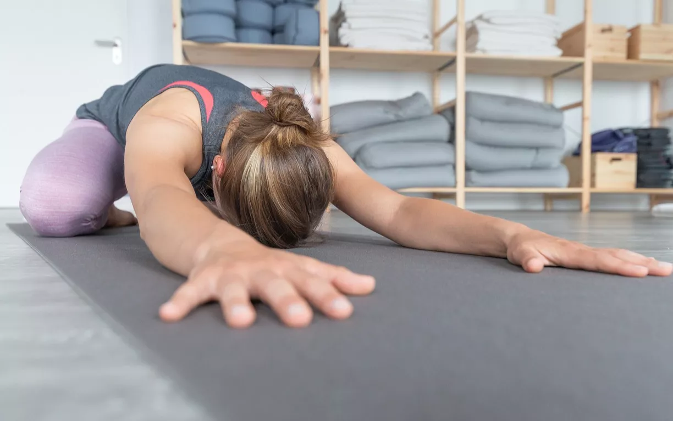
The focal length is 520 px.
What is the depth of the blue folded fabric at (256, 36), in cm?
243.9
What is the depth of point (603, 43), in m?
2.80
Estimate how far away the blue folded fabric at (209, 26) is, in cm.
231.4
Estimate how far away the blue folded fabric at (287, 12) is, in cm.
246.7
